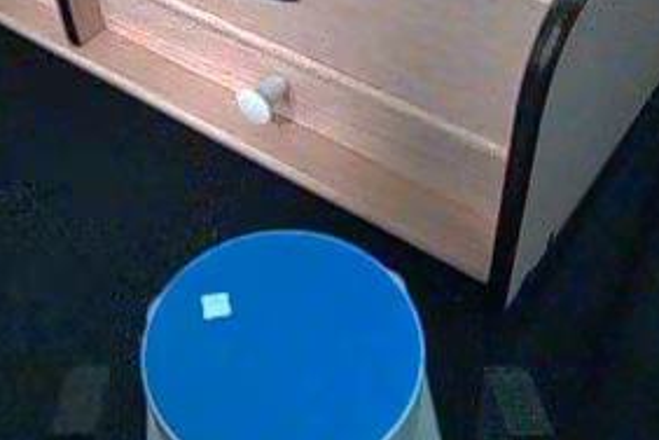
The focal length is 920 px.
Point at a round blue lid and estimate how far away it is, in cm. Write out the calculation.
Pixel: (283, 361)
Edges: (143, 358), (424, 358)
Apparent span = 424 - 143 = 281 px
True span ≈ 5.3 cm
Depth = focal length * true span / apparent span = 920 * 5.3 / 281 = 17.4 cm
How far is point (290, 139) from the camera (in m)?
0.278
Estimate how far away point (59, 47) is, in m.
0.323
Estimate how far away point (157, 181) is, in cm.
28.4
